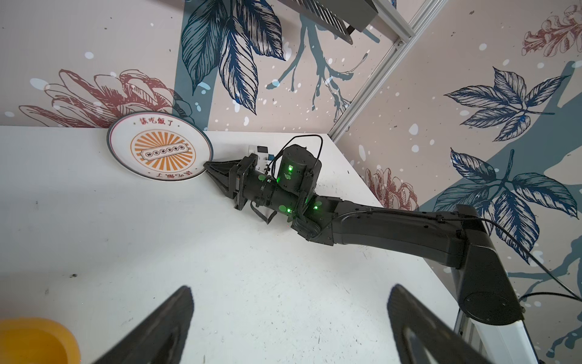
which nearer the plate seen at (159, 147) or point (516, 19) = the plate seen at (159, 147)
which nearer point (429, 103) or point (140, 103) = point (140, 103)
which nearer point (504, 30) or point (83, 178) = point (83, 178)
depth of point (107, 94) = 37.7 cm
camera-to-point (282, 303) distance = 36.2 cm
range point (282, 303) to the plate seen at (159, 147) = 37.6 cm
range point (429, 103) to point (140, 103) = 79.9 cm
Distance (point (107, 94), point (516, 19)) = 93.6 cm
